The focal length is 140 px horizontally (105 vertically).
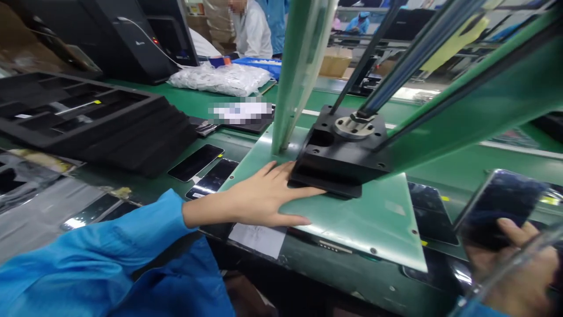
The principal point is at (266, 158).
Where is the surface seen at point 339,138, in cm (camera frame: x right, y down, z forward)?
(9.8, -3.6, 18.3)

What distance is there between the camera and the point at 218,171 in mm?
382

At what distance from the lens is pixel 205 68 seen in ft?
2.560

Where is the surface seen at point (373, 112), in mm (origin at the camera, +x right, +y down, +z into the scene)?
(120, -69, 153)

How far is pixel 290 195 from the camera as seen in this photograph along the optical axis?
0.199 meters

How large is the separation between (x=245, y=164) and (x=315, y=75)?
209 millimetres

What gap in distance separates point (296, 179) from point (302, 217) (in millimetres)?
70

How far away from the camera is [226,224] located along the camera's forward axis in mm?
292

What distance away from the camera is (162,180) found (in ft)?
1.187

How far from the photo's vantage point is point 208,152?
0.423 meters

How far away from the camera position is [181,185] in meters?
0.355

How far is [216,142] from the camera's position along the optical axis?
452mm

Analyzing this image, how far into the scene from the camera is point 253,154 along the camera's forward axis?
0.931 ft

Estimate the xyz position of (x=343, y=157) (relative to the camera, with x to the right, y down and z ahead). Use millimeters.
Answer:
(90, -2, 160)
